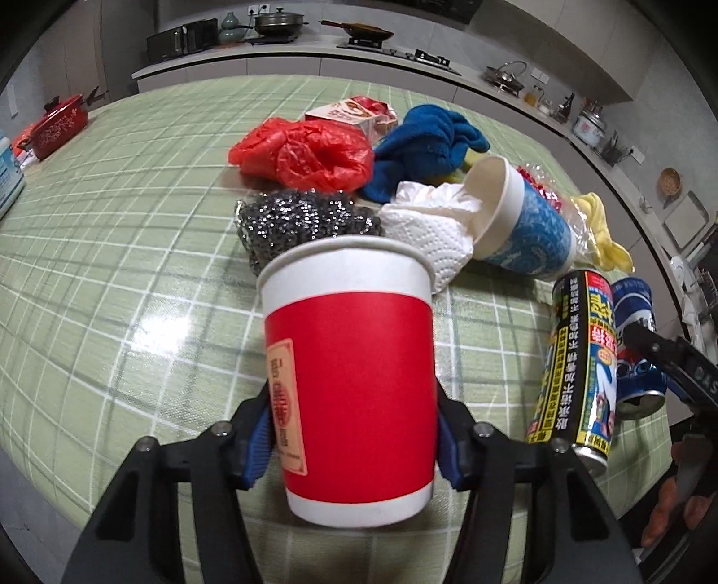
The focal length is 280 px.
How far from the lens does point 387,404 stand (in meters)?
0.08

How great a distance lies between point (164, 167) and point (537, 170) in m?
0.37

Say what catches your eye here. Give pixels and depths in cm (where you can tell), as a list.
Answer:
- red plastic bag (310, 152): 16.8 cm
- white tissue (431, 224): 14.7 cm
- green checked table (112, 224)
- red paper cup (350, 395): 7.6 cm
- tipped blue paper cup (525, 233): 13.9 cm
- blue cloth (431, 139): 17.1 cm

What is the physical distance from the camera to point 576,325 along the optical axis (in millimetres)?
119

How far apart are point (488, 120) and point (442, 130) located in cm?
39.2

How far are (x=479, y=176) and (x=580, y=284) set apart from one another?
0.10 m

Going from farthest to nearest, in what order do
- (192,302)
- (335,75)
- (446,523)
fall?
1. (335,75)
2. (192,302)
3. (446,523)

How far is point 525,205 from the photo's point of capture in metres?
0.13

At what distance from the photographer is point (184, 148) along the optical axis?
22.6cm

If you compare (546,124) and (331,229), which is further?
(546,124)

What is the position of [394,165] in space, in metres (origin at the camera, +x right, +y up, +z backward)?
(0.034, 0.111, -0.195)

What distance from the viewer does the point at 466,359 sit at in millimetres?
148

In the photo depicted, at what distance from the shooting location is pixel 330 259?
0.276ft

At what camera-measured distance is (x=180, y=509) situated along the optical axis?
0.273 feet

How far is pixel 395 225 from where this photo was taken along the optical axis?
0.15 metres

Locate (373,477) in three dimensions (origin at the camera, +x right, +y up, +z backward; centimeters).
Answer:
(0.7, -5.1, -7.0)

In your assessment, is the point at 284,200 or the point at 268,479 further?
the point at 284,200

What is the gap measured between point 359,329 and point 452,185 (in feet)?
0.49
